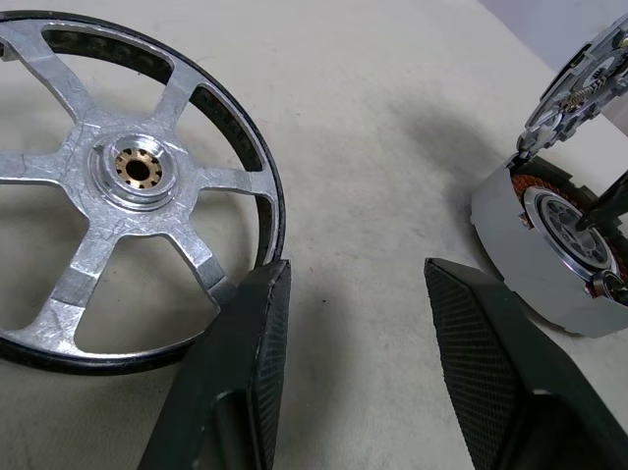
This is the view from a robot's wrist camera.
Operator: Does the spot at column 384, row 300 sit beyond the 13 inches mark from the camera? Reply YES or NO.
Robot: NO
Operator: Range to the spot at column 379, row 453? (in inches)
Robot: 4.0 inches
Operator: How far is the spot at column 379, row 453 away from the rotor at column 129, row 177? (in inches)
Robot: 3.7 inches
